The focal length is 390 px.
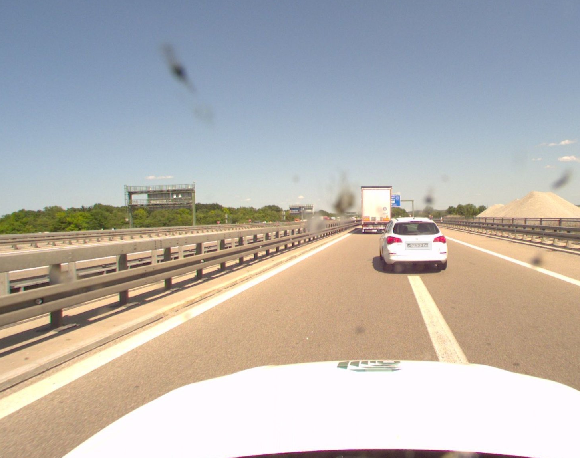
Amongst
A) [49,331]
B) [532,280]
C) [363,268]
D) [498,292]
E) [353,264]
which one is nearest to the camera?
[49,331]

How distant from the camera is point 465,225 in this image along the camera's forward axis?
34.1m

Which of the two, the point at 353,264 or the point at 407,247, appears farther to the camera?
the point at 353,264

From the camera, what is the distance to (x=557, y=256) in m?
12.1

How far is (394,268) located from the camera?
9.17 meters

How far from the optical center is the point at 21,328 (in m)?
6.11

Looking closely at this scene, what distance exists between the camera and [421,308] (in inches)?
241

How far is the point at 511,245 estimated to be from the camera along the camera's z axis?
17042 mm

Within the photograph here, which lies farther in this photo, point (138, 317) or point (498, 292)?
point (498, 292)

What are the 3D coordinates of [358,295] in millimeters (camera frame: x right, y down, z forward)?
(1366, 1280, 7502)

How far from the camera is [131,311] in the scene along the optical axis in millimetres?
6802

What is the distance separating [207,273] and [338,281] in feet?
12.0

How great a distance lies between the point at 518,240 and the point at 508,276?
1227cm

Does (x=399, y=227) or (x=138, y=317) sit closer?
(x=138, y=317)

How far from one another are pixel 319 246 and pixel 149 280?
13.1 meters

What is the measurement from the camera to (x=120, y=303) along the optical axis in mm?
7189

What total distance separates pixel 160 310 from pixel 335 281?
12.7 ft

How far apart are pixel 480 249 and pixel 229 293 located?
39.5 feet

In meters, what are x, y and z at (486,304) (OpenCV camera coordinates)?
(3.29, 1.27, 6.03)

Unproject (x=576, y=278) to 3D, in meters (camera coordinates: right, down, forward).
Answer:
(6.58, 1.16, 7.90)

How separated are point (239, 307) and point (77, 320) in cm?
223

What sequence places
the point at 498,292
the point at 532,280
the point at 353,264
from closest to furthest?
the point at 498,292
the point at 532,280
the point at 353,264

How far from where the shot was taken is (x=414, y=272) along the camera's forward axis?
9.84 meters
